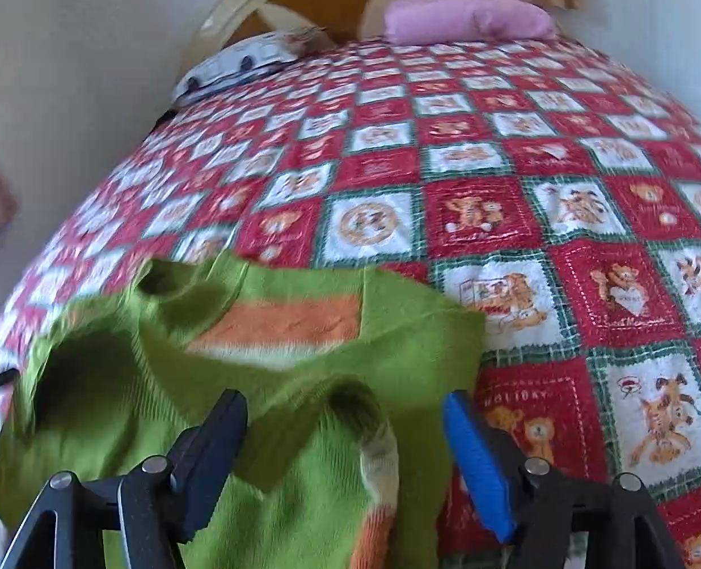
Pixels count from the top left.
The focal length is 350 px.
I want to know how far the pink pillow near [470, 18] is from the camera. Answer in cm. 77.0 cm
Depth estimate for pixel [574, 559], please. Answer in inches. 3.6 in
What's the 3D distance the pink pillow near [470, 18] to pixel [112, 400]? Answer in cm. 117.7 cm
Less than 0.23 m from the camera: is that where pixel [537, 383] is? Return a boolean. True
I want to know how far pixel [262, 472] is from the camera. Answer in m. 0.118 m
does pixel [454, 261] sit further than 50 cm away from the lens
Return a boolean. False
